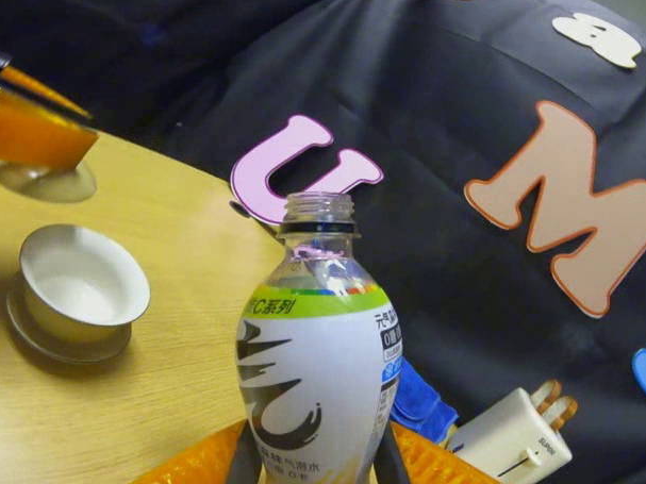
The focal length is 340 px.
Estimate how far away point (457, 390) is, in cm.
57.6
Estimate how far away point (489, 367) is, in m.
0.554
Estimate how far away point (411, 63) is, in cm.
64.9
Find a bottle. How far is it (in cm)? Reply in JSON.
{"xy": [318, 333], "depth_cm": 9.2}
